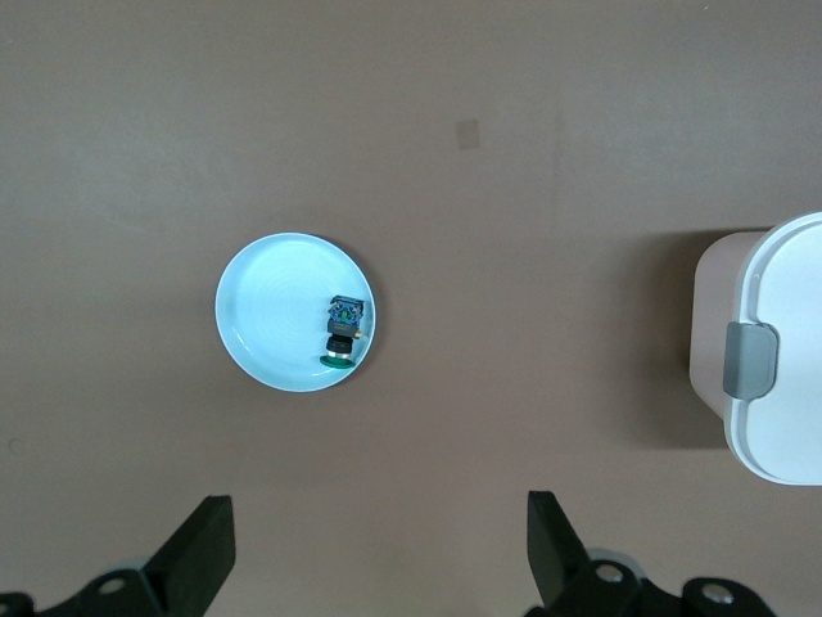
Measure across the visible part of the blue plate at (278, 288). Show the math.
Physical span ≈ 18.3 cm
Opposite edges: (296, 233), (296, 391)
Apparent span = 391 − 233 = 158 px
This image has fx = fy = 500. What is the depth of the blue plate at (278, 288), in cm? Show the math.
Depth = focal length × physical span ÷ apparent span = 500 × 18.3 ÷ 158 = 57.9 cm
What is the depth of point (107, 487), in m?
0.645
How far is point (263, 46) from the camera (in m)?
0.525
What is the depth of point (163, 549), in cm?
11.7
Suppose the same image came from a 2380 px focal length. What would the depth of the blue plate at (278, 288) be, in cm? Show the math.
Depth = focal length × physical span ÷ apparent span = 2380 × 18.3 ÷ 158 = 275.7 cm
